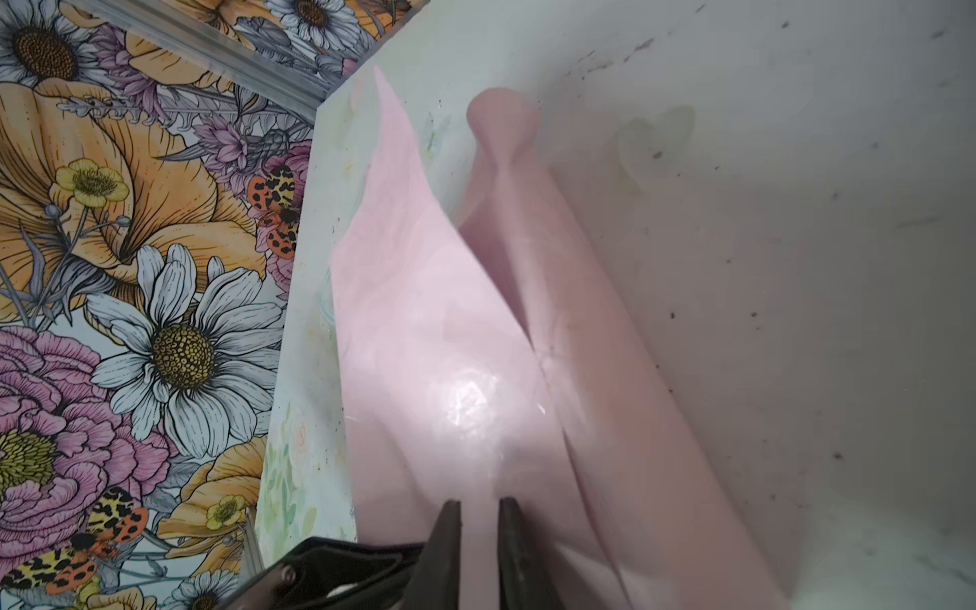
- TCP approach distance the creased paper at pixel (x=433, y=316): 3.4 centimetres
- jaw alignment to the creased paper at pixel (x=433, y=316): left: 1.3 centimetres, up: 4.1 centimetres
